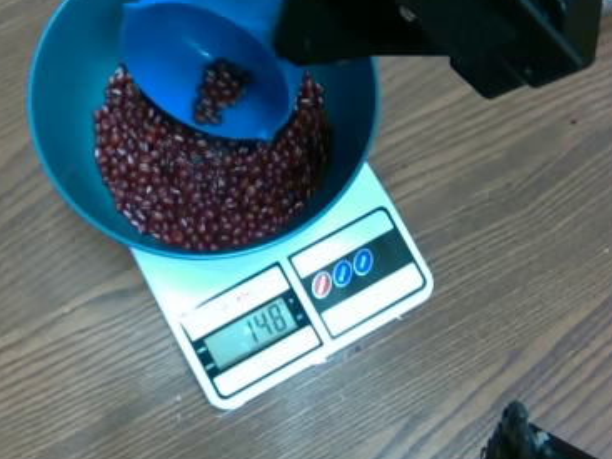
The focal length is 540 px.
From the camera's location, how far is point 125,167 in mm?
293

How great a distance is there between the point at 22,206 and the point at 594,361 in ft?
1.227

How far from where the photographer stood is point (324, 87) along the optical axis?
318 mm

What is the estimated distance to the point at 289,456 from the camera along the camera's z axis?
1.035 ft

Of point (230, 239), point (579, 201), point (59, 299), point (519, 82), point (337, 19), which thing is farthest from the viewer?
point (579, 201)

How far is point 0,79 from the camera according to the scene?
352 mm

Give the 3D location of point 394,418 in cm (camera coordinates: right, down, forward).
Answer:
(5.2, 11.3, 32.9)

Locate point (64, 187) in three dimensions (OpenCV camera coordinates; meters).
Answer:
(-0.112, -0.019, 0.240)

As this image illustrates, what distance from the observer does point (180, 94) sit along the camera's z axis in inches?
11.05

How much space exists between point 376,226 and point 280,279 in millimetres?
67

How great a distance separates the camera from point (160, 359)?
319 mm

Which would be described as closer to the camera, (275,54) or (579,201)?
(275,54)

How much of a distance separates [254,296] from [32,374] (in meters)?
0.143

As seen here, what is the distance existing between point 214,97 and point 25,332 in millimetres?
184

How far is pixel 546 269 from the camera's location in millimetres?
366

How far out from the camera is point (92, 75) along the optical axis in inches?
11.61

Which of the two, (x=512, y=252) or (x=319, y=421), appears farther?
(x=512, y=252)

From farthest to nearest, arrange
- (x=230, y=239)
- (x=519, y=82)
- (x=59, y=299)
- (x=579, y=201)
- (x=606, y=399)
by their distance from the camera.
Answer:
(x=579, y=201) > (x=606, y=399) > (x=59, y=299) > (x=230, y=239) > (x=519, y=82)

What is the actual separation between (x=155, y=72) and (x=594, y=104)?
0.302m

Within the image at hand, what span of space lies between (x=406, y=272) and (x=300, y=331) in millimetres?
73

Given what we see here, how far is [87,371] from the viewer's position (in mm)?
312

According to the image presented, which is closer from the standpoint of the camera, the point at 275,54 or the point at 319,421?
the point at 275,54

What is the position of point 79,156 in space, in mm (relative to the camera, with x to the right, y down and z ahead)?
(-123, -40, 282)
